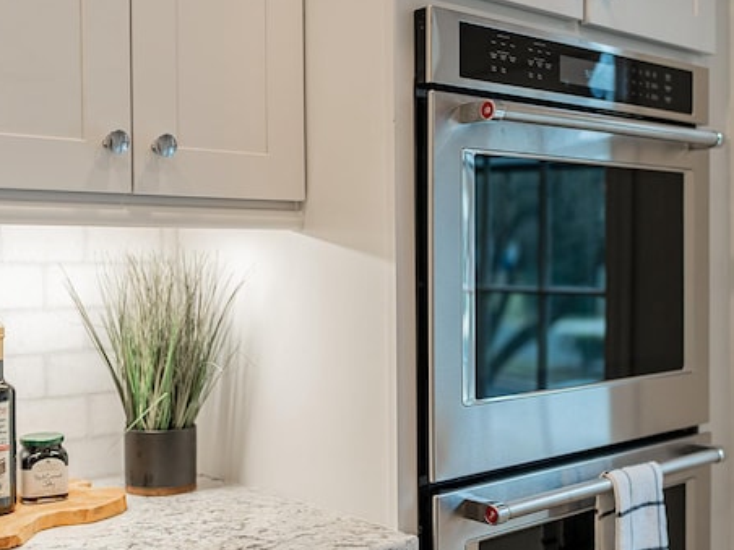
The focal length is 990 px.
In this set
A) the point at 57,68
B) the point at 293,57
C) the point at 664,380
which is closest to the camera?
the point at 57,68

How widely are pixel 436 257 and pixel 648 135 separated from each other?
0.56 meters

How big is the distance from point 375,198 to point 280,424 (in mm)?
451

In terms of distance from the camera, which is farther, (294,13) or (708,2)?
(708,2)

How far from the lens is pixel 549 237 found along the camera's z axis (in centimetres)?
170

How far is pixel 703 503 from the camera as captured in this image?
2.04m

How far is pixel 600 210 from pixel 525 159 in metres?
0.24

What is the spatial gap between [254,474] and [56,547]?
0.43 metres

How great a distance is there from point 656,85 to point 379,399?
0.89 meters

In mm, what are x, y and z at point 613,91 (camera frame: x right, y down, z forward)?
(456, -340, 1827)

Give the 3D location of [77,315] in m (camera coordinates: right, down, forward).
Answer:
(-0.54, 0.08, 1.84)

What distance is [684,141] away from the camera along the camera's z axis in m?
1.91

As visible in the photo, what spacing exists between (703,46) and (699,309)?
0.55 m

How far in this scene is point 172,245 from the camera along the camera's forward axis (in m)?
1.94

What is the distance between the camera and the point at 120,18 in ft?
4.78

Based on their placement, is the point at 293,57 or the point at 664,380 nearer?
the point at 293,57

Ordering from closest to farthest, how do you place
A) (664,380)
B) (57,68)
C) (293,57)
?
1. (57,68)
2. (293,57)
3. (664,380)

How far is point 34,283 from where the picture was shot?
5.85 feet

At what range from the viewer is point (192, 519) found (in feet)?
5.11

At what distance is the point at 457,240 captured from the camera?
154 cm

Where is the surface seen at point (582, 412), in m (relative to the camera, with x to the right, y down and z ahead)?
(0.39, 0.25, 1.76)

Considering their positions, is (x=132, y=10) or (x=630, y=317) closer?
(x=132, y=10)

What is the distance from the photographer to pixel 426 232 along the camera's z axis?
1.51m
